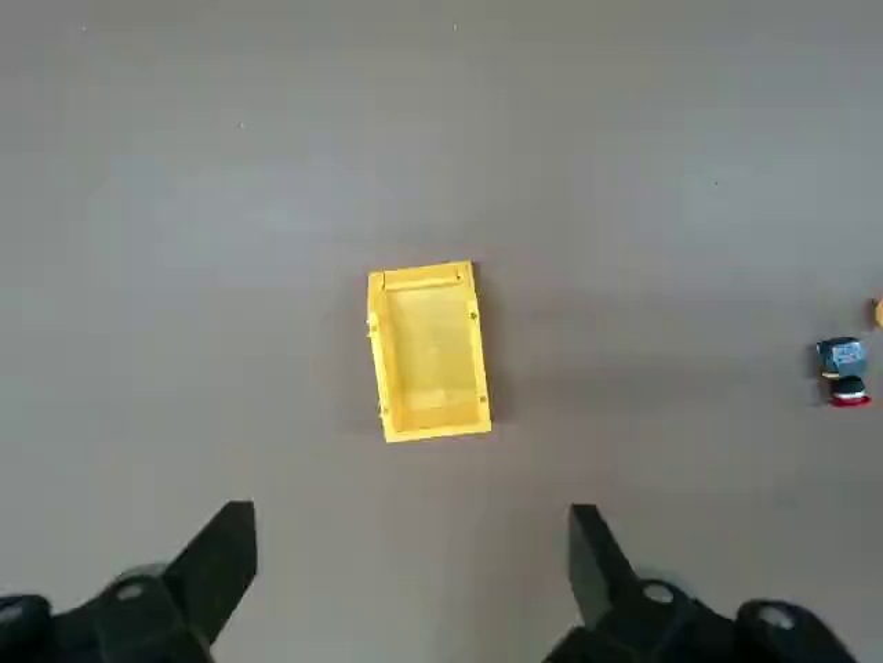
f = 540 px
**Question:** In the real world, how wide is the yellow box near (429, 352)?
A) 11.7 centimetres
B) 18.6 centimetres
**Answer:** A

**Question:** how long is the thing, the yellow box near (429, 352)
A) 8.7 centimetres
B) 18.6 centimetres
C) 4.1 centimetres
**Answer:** B

